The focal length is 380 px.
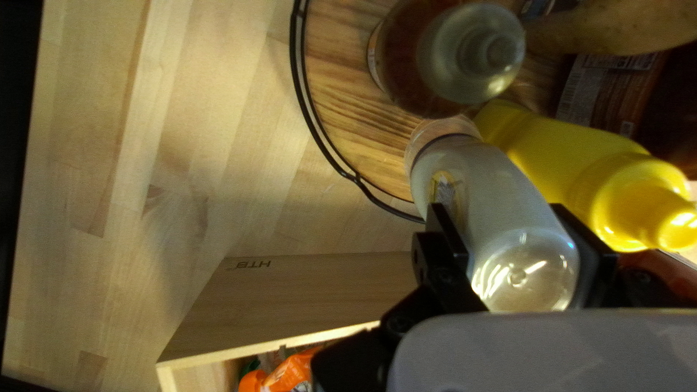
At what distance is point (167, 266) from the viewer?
354 mm

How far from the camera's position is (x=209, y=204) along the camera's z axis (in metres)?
0.331

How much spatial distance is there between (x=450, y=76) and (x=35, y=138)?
1.132ft

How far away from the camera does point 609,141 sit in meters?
0.172

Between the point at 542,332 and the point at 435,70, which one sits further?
the point at 435,70

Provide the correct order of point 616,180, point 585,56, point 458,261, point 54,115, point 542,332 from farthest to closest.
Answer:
point 54,115
point 585,56
point 616,180
point 458,261
point 542,332

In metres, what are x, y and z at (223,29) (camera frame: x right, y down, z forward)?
(-0.091, -0.129, 0.282)

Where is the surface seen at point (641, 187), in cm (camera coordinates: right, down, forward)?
(11.6, -0.6, 15.0)

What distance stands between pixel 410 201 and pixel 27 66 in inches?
12.38

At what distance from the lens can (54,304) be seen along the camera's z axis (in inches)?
14.56

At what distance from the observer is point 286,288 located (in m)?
0.300

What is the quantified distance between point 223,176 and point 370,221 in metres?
0.131

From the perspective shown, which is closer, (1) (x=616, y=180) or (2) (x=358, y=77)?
(1) (x=616, y=180)

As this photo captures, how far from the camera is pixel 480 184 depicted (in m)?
0.151

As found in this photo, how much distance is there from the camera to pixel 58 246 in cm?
34.7

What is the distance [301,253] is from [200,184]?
0.106 m

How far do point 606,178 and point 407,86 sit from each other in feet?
0.301

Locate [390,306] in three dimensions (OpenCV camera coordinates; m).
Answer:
(0.031, 0.074, 0.272)

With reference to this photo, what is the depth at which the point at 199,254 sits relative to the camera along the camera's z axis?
34.8cm

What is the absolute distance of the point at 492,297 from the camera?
0.133 m

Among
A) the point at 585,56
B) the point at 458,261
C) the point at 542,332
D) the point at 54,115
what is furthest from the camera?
the point at 54,115

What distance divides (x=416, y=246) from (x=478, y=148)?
0.198 ft

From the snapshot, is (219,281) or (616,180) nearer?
(616,180)
